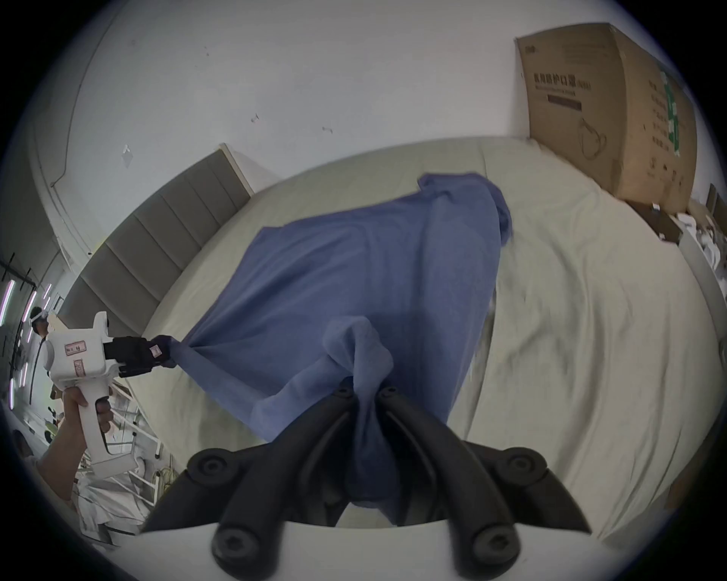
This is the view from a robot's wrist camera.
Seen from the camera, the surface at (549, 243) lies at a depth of 23.7 centimetres.
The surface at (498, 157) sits 47.9 centimetres from the camera.
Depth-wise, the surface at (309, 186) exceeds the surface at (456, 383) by 57.6 centimetres.
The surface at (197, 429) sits 22.1 centimetres from the camera.
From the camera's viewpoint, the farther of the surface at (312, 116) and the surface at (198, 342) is the surface at (312, 116).
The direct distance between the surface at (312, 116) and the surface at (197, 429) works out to 115.4 centimetres.
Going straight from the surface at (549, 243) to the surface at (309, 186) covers 75.3 centimetres.
